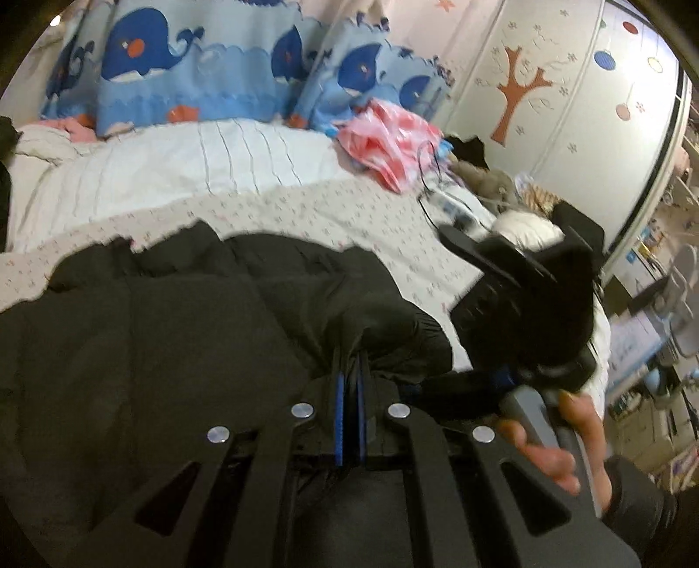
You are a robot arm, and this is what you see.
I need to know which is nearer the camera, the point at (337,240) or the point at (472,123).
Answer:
the point at (337,240)
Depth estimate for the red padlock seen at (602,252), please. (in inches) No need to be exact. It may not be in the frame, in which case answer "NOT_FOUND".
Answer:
NOT_FOUND
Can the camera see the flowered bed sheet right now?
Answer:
yes
